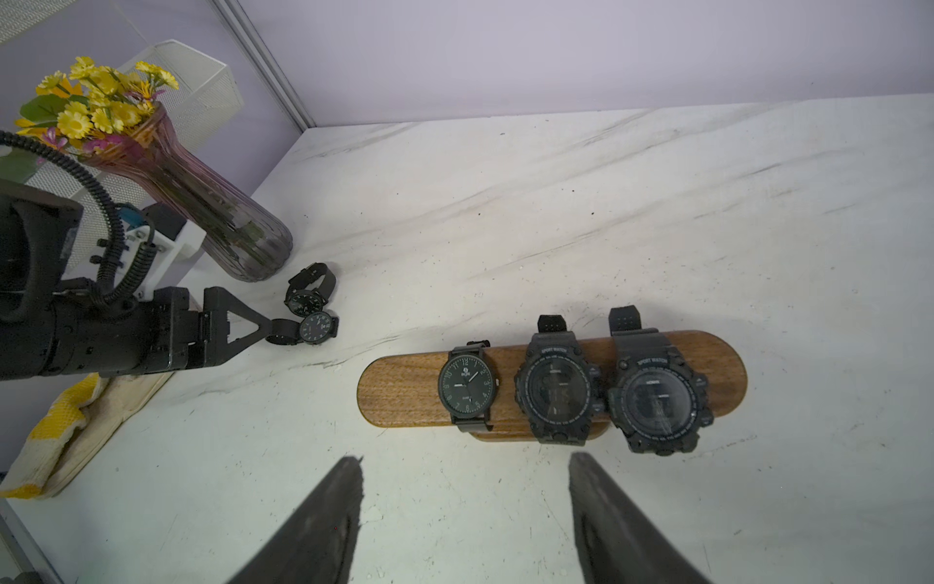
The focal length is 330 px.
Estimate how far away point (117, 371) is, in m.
0.269
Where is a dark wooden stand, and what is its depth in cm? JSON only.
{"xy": [397, 388], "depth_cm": 24.4}
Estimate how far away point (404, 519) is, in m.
0.273
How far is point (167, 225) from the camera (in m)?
0.304
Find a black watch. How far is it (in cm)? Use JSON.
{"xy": [468, 382], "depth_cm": 22.4}
